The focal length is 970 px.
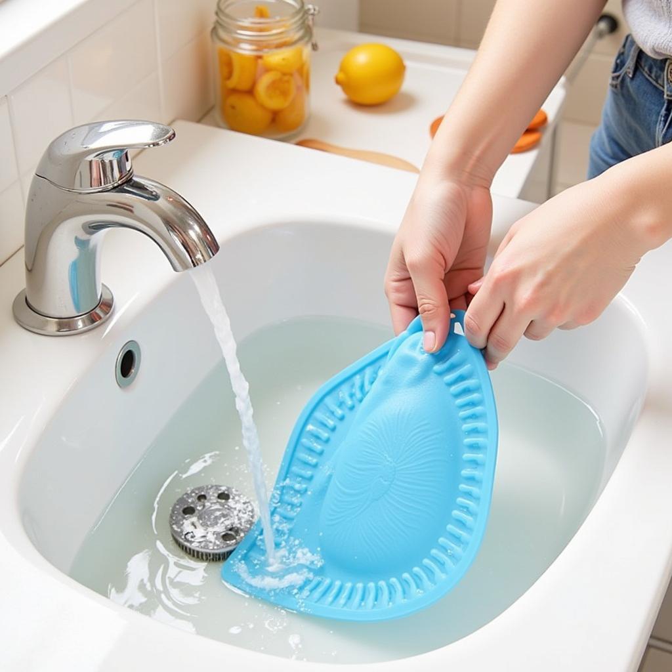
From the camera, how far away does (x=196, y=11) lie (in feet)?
3.44

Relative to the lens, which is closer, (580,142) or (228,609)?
(228,609)

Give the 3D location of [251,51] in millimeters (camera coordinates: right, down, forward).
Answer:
(-90, -302, 1027)

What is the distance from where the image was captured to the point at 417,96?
1.19 meters

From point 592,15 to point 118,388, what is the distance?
52 centimetres

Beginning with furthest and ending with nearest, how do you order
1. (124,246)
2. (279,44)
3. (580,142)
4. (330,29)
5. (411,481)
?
(580,142), (330,29), (279,44), (124,246), (411,481)

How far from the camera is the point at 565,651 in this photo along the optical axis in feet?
1.78

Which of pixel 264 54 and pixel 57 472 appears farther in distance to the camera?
pixel 264 54

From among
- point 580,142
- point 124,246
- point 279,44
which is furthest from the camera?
point 580,142

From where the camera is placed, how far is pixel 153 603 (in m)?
0.73

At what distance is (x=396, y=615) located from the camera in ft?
2.27

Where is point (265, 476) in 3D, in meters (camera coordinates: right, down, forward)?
(-0.06, 0.12, 0.84)

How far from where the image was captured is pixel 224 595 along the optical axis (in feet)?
2.45

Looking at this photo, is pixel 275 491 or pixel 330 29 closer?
pixel 275 491

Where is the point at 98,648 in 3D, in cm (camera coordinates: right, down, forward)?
(-13, 17, 53)

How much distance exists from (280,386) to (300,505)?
18 centimetres

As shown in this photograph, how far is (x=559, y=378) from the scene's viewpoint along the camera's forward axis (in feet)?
2.96

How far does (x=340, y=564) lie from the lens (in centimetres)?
74

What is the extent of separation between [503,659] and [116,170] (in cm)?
41

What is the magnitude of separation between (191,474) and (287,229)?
0.25 metres

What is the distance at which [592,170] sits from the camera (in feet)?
3.43

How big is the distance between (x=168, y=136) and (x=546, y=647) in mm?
386

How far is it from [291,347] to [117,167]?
1.10 feet
